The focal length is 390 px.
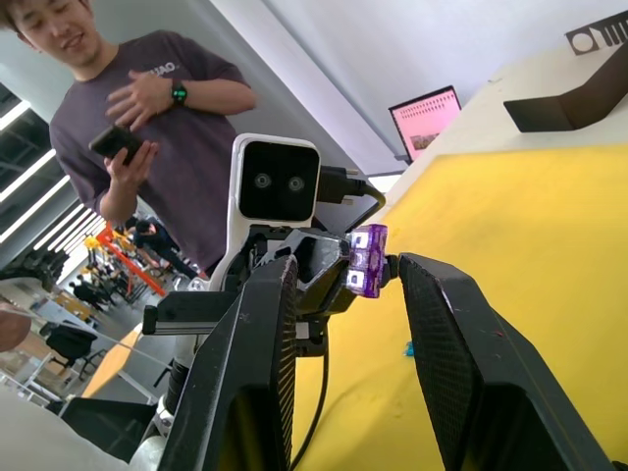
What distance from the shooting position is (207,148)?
3.173ft

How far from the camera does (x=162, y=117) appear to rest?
3.062 feet

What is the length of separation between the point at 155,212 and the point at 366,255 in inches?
40.45

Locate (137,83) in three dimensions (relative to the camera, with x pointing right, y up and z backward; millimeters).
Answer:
(-411, 353, -890)

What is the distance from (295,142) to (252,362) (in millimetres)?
153

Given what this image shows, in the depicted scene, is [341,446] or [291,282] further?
[341,446]

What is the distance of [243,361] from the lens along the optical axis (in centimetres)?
6.2

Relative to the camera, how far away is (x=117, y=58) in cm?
92.7

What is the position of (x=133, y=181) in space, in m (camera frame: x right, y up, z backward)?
(-0.398, 0.121, -0.847)

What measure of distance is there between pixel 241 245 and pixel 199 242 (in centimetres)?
85.7

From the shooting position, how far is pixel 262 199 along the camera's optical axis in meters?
0.20

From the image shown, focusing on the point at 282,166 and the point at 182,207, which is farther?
the point at 182,207

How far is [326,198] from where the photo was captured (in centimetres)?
21.7

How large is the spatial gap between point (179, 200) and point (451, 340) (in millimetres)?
984

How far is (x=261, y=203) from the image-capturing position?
0.20m

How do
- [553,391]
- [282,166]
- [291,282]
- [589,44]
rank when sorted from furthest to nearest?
[589,44] > [282,166] > [291,282] > [553,391]

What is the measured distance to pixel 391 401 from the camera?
1.091 feet

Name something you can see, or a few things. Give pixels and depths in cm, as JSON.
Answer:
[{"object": "person", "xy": [158, 129], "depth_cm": 93.3}]
